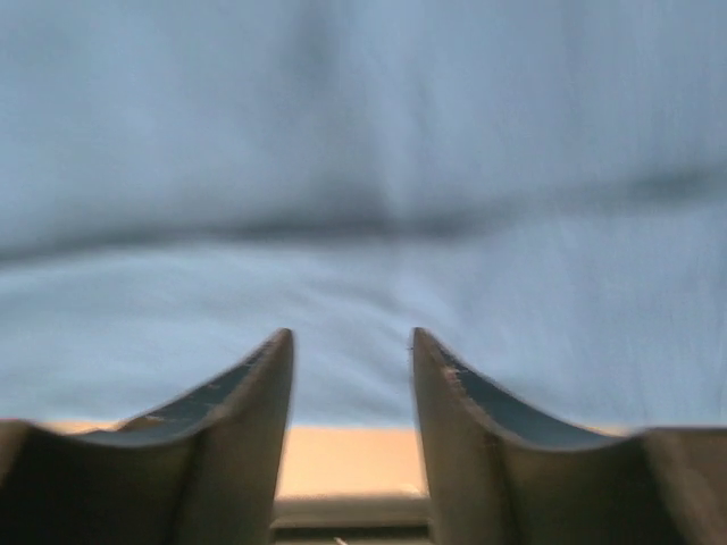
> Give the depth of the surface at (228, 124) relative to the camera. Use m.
Approx. 0.203 meters
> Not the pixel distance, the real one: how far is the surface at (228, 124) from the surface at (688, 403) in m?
Approx. 0.267 meters
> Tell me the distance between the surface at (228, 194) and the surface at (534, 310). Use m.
Approx. 0.159 meters
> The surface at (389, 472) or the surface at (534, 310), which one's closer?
The surface at (534, 310)
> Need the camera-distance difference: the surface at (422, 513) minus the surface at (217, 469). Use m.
Approx. 0.205 meters
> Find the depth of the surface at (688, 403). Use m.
Approx. 0.226 meters
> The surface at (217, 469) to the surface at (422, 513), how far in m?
Approx. 0.243 meters
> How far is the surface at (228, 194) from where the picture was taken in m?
Approx. 0.214 meters
